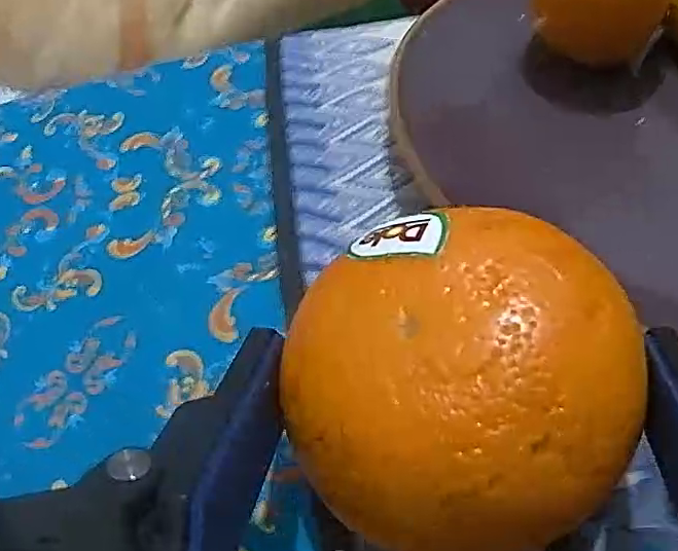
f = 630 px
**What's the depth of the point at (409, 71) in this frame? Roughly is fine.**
20 cm

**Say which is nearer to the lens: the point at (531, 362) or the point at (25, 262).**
the point at (531, 362)

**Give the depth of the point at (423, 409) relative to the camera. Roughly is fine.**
9 cm

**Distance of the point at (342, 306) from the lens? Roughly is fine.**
10 cm

